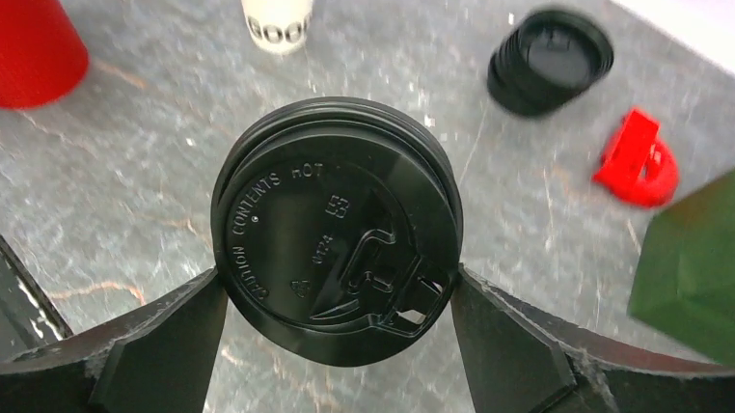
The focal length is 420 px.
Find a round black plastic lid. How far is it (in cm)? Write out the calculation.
Location: (337, 218)
Endpoints: (328, 364), (344, 98)
Apparent size = √((344 − 328)² + (364 − 98)²) = 266 px
Real size ≈ 8.7 cm
Depth = focal length × real size ÷ apparent size = 420 × 8.7 ÷ 266 = 13.7 cm
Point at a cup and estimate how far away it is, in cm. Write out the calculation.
Location: (268, 18)
Endpoints: (247, 26), (307, 26)
Apparent size = 307 − 247 = 60 px
Real size ≈ 6.0 cm
Depth = focal length × real size ÷ apparent size = 420 × 6.0 ÷ 60 = 42.0 cm
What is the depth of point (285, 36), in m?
0.415
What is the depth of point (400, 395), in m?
0.302
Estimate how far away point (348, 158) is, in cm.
12.0
